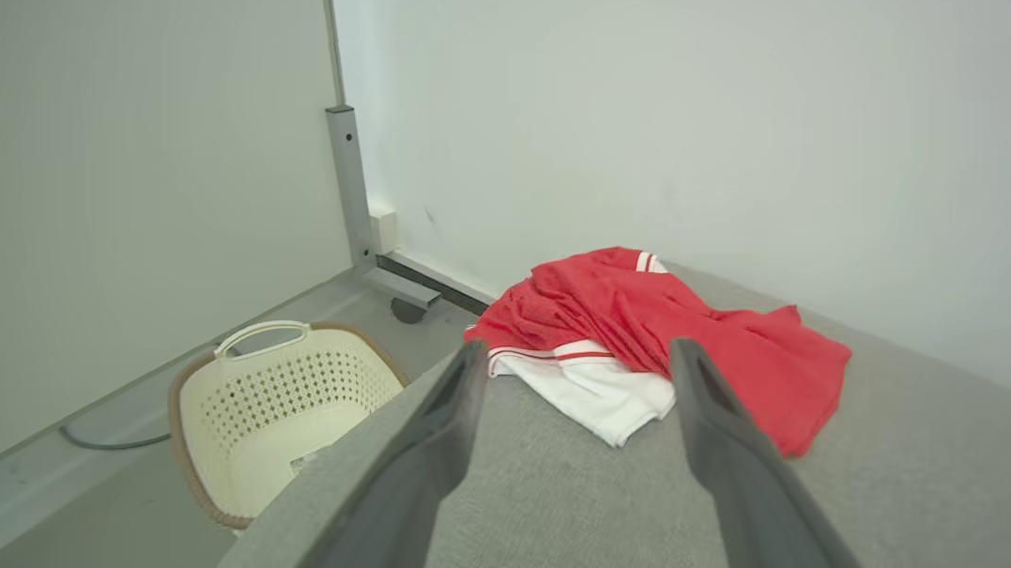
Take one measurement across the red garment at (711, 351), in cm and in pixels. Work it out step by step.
True size ≈ 27.0 cm
Edge pixels: (520, 283), (838, 397)
Size in pixels = √((838 - 520)² + (397 - 283)²) = 338 px
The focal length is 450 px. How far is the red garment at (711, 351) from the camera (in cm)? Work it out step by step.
Distance from the camera = focal length × true size / size in pixels = 450 × 27.0 / 338 = 35.9 cm
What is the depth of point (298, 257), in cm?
79.8
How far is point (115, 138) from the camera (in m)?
0.53
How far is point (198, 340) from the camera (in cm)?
68.5
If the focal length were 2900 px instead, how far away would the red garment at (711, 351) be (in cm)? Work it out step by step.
Distance from the camera = focal length × true size / size in pixels = 2900 × 27.0 / 338 = 231.7 cm
